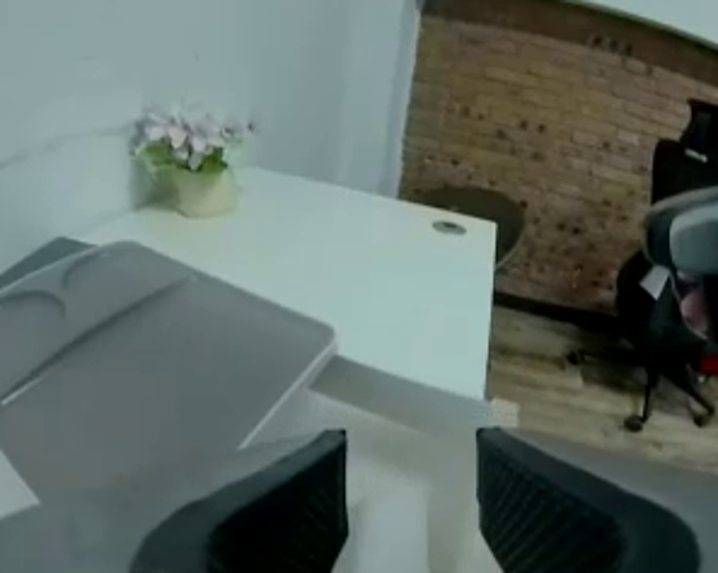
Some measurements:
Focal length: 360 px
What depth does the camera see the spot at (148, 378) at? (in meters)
0.218 m
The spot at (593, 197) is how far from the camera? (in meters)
1.354 m
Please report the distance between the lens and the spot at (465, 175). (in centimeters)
151.9 cm
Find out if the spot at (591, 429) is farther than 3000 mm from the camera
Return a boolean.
false
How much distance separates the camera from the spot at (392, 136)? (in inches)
58.2 in
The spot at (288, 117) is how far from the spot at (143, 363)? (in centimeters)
93.0 cm
